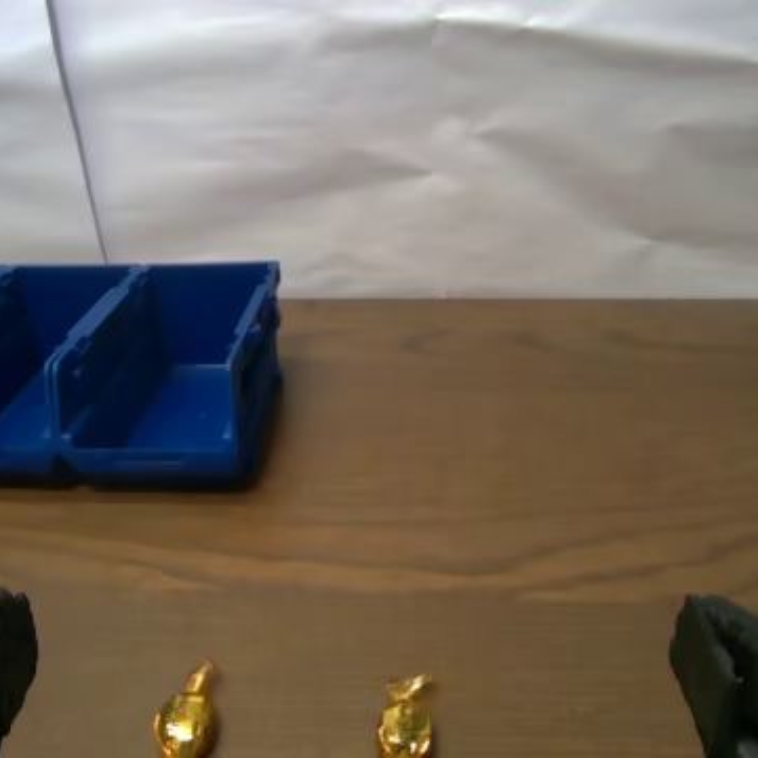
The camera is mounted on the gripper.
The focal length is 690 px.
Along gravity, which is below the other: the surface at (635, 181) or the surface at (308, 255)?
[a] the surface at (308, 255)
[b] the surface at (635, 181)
a
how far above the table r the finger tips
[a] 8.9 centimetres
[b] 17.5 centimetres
b
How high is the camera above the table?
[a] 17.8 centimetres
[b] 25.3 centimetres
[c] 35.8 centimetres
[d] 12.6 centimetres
b
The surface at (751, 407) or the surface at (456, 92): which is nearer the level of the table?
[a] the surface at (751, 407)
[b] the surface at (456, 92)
a
